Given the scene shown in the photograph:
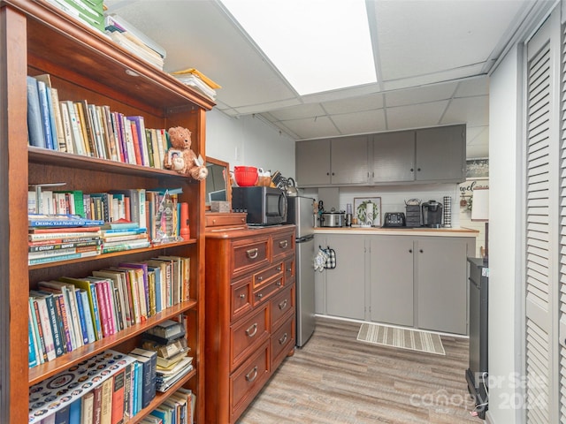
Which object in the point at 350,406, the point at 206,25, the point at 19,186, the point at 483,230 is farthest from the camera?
the point at 483,230

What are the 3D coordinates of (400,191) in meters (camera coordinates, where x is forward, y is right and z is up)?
(3.76, 1.63, 0.29)

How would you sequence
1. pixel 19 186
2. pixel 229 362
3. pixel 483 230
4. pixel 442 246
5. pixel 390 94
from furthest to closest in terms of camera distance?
pixel 483 230 → pixel 442 246 → pixel 390 94 → pixel 229 362 → pixel 19 186

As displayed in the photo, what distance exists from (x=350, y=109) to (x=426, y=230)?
5.25 ft

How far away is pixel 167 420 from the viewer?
133 centimetres

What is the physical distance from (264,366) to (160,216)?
1385 mm

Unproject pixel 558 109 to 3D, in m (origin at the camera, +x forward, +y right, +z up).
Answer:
(1.07, 1.09, 0.41)

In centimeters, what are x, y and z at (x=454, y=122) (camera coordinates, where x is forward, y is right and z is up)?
(315, 200, 105)

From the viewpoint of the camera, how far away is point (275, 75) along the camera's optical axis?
6.03 ft

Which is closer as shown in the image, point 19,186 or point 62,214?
point 19,186

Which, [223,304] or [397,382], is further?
[397,382]

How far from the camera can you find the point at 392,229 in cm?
323

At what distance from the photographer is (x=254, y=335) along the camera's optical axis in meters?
1.83

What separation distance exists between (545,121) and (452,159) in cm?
228

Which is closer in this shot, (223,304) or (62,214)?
(62,214)

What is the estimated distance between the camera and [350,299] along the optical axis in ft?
11.1

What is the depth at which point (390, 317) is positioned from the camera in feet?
10.5

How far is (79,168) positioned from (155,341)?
0.93 metres

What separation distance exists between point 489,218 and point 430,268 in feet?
4.90

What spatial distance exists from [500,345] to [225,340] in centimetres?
155

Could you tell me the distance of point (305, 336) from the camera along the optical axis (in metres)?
2.75

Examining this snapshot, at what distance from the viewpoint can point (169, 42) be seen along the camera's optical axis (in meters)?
1.48

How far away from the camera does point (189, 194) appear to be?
1.50 metres
